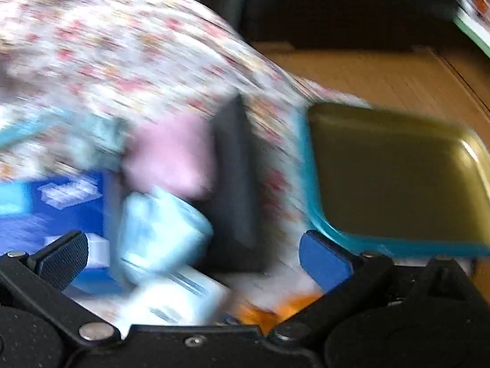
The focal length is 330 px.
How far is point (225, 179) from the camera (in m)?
0.266
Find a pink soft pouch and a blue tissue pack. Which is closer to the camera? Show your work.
Pink soft pouch: pixel (169, 155), depth ≈ 27.0 cm
Blue tissue pack: pixel (29, 218), depth ≈ 22.5 cm
Comparison: 22.5 < 27.0
Closer to the camera: blue tissue pack
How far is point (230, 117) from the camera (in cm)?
30.1
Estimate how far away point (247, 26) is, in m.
1.050
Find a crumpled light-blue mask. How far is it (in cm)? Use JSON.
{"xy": [163, 240], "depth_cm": 21.5}
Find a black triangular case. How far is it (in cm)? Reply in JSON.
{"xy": [234, 190], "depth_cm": 25.1}
